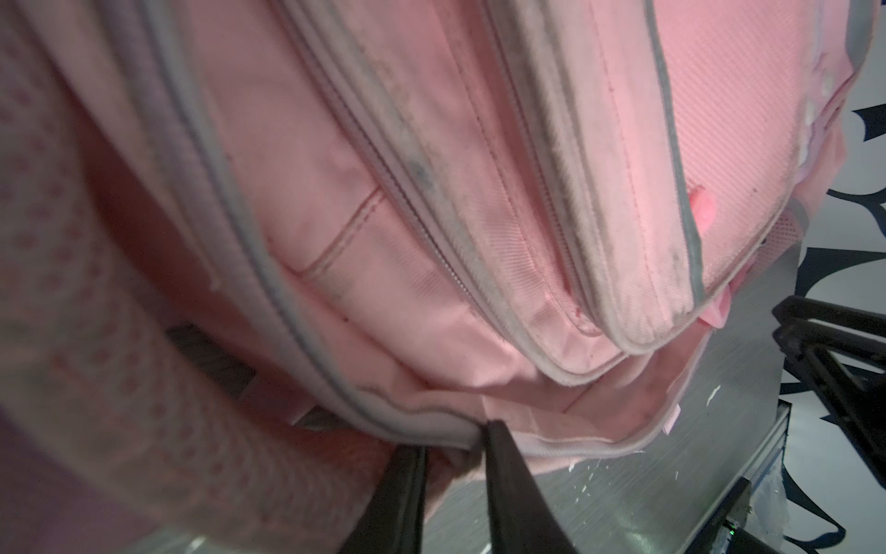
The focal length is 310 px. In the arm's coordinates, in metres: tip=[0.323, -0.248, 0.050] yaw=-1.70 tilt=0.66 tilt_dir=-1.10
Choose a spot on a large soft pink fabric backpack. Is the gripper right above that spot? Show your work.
Large soft pink fabric backpack: pixel (457, 206)
Where the gripper would land: (449, 445)
Offset right in the picture ≈ -0.003 m
Offset up in the picture ≈ 0.067 m
Picture right, in the arm's axes = (cos(yaw), sin(yaw)) = (cos(-1.70), sin(-1.70)) = (-0.129, -0.992)
Picture up, in the arm's axes = (-sin(yaw), cos(yaw)) = (0.992, -0.129)
Move = offset right × picture right + offset up × picture up = -0.003 × (-0.129, -0.992) + 0.067 × (0.992, -0.129) = (0.067, -0.006) m
Target = tip + move = (0.323, -0.248) + (0.067, -0.006) = (0.390, -0.254) m
Distance to move = √(0.067² + (-0.006)²) = 0.067 m
Lined up (within 0.02 m)? 0.067 ≥ 0.02, so no
